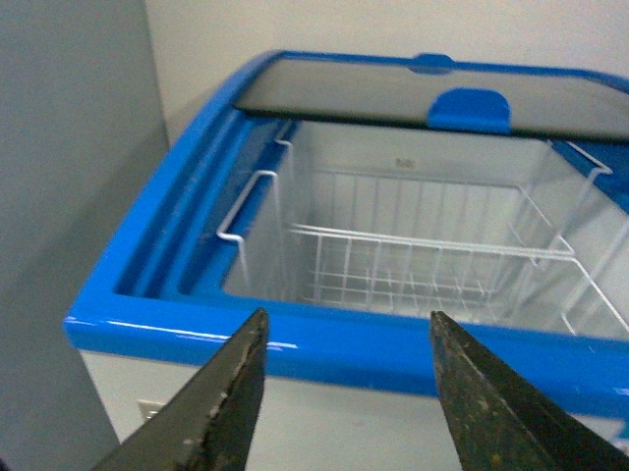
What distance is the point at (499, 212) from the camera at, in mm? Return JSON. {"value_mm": 727}
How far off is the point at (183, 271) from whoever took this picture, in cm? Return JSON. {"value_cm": 27.3}
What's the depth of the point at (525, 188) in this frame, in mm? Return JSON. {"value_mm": 683}
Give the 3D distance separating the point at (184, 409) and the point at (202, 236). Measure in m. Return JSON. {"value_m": 0.250}
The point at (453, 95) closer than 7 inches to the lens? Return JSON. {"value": false}
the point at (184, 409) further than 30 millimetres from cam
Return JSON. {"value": true}
